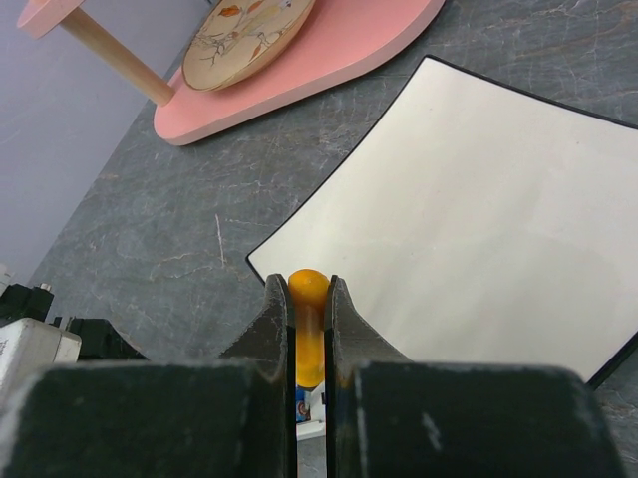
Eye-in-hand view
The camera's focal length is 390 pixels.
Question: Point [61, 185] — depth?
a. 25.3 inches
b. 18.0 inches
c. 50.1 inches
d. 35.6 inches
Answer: a

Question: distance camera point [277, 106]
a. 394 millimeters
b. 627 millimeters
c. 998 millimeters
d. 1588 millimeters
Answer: a

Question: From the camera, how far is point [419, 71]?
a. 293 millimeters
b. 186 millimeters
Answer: a

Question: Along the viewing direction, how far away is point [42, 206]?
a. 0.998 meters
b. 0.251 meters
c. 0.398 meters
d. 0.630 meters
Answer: d

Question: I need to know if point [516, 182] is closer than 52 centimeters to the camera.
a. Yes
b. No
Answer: a

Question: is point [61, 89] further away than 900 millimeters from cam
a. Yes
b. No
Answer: b

